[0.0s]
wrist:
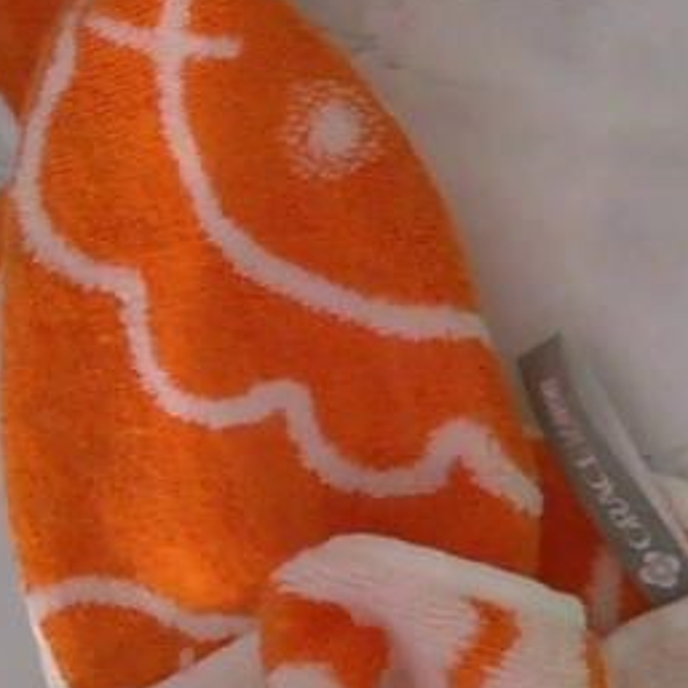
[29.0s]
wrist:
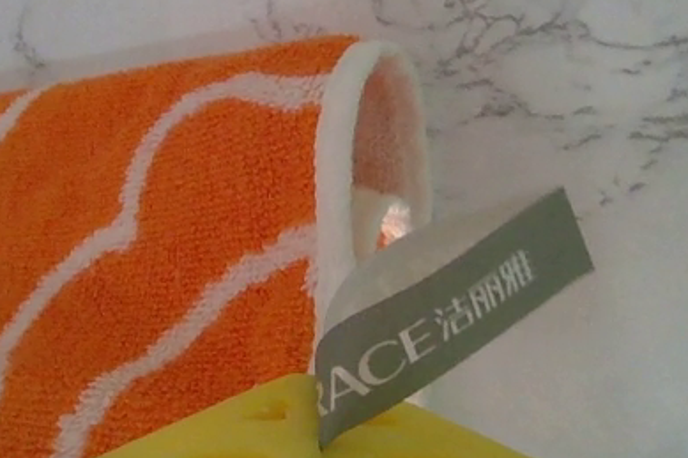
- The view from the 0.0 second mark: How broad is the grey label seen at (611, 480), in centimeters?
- Just about 1.3 centimetres.
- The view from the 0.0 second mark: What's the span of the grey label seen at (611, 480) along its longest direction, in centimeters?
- It's 5.6 centimetres long.
